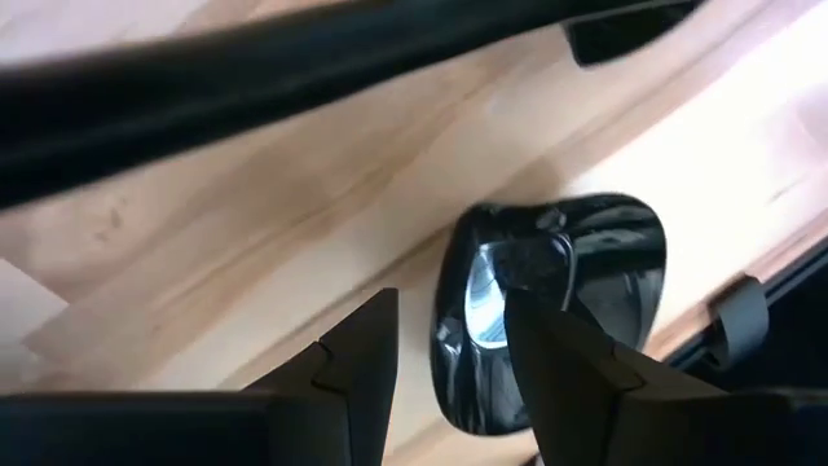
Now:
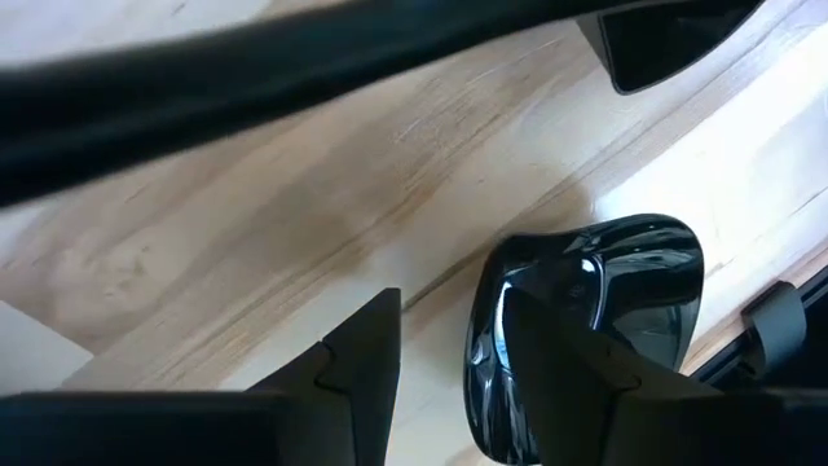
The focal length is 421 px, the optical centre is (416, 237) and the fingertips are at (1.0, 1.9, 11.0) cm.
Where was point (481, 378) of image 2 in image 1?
[448, 353]
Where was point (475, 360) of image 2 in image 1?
[440, 334]
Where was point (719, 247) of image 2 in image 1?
[688, 239]
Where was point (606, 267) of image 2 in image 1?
[574, 246]
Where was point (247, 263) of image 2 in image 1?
[224, 221]
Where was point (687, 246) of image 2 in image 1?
[645, 226]
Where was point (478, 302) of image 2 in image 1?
[444, 277]
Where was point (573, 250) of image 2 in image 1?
[543, 229]
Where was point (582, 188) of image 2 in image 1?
[554, 167]
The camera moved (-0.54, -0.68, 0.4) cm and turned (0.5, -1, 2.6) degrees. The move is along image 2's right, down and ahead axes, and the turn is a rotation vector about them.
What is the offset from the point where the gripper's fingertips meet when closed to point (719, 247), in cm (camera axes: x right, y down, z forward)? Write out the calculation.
Match in image 1: (688, 239)
Lens distortion: small
Corrected for the turn = (688, 239) rotated by (-0.5, 1, -2.6) degrees = (698, 230)
Shift in x = 698 - 719 = -21 px
Pixels from centre = 698 - 416 = 282 px
Depth = (focal length × move right - pixels from centre × move ahead) / shift = (421 × (-0.54) - 282 × 0.4) / (-21) = (-227.34 - 112.8) / (-21) = -340.14 / (-21) = 16.2 cm
Right of the camera = (x - centre x) × depth / focal length = (719 - 416) × 16.2 / 421 = 11.7 cm
Down from the camera = (y - centre y) × depth / focal length = (247 - 237) × 16.2 / 421 = 0.4 cm
Offset = (right, down, depth) - fingertips = (11.7, 0.4, 16.2) - (1.0, 1.9, 11.0) = (10.7, -1.5, 5.2) cm
If I closed now, would that point be between the fingertips? no
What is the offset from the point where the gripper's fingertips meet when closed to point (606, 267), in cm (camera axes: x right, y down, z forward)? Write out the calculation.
Match in image 1: (574, 246)
Lens distortion: small
Corrected for the turn = (574, 246) rotated by (-0.5, 1, -2.6) degrees = (583, 242)
Shift in y = 242 - 267 = -25 px
Pixels from centre = 242 - 237 = 5 px
Depth = (focal length × move down - pixels from centre × move ahead) / shift = (421 × (-0.68) - 5 × 0.4) / (-25) = (-286.28 - 2) / (-25) = -288.28 / (-25) = 11.5 cm
Right of the camera = (x - centre x) × depth / focal length = (606 - 416) × 11.5 / 421 = 5.2 cm
Down from the camera = (y - centre y) × depth / focal length = (267 - 237) × 11.5 / 421 = 0.8 cm
Offset = (right, down, depth) - fingertips = (5.2, 0.8, 11.5) - (1.0, 1.9, 11.0) = (4.2, -1.1, 0.5) cm
If I closed now, would that point be between the fingertips? maybe
